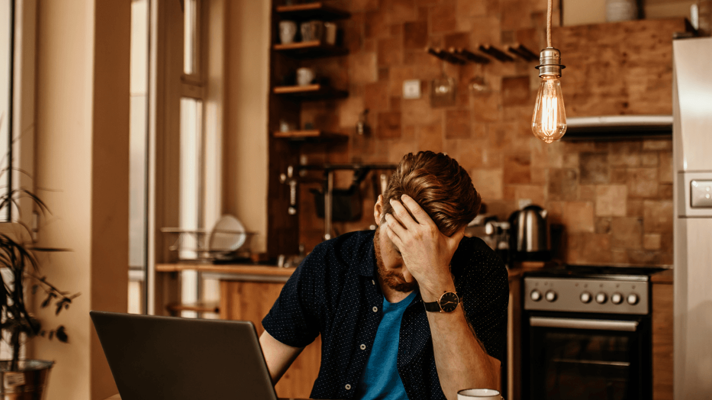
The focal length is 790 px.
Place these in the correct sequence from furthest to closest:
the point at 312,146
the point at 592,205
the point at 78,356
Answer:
the point at 312,146
the point at 592,205
the point at 78,356

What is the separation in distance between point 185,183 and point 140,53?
71 cm

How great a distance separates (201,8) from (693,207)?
9.08ft

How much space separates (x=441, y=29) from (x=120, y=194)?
1.95 m

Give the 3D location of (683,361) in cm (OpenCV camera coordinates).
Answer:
(128, 63, 303)

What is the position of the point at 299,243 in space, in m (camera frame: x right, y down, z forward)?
(-0.33, 0.26, 4.67)

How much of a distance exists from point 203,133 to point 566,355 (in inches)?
88.6

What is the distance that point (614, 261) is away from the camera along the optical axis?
389cm

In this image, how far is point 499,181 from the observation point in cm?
414

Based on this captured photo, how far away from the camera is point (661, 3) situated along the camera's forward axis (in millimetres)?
3815

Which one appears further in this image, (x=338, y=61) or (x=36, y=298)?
(x=338, y=61)

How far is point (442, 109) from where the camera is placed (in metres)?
4.27

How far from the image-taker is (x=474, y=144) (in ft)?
13.8

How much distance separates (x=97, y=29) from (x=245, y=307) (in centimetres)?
139

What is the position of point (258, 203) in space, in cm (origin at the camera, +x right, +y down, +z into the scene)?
(-53, 2, 439)

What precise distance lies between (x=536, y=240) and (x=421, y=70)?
1.21 metres

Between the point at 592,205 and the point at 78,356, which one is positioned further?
the point at 592,205

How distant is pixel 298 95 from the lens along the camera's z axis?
4.50 meters

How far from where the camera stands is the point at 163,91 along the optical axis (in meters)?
4.08

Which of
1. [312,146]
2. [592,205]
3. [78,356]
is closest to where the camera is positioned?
[78,356]

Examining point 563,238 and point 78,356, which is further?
point 563,238

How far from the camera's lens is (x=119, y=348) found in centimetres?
132

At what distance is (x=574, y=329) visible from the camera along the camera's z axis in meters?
3.37
